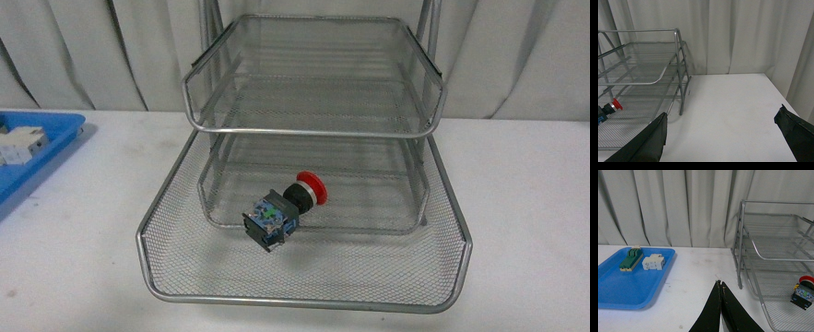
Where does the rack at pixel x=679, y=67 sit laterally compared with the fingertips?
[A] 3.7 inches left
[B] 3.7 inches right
A
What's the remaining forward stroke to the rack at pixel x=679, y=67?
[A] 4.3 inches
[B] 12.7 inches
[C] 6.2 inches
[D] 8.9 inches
B
